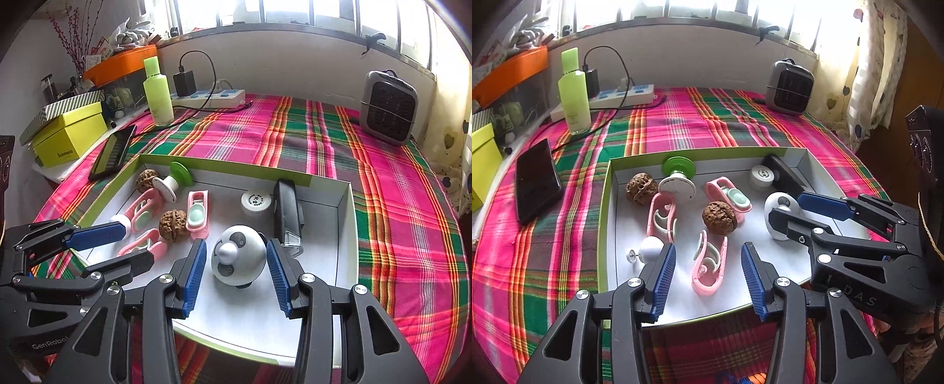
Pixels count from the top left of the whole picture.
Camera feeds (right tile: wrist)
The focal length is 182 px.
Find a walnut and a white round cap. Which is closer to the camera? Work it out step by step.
Walnut: at (719, 217), depth ≈ 14.2 cm
White round cap: at (761, 177), depth ≈ 18.5 cm
Compare the depths: 14.2 < 18.5
Closer: walnut
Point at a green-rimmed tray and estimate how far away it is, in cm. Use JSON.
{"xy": [603, 224], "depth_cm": 11.7}
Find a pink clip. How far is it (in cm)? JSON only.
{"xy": [709, 264], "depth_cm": 12.7}
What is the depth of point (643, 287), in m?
0.07
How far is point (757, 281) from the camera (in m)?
0.08
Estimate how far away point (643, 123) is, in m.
0.26
